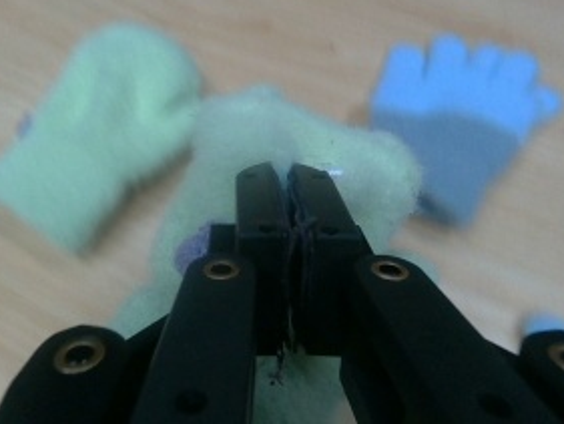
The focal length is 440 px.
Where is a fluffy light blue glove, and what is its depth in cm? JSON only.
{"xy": [462, 101], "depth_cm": 21.7}
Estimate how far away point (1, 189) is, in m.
0.18
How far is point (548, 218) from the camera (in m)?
0.19
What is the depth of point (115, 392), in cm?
5.1
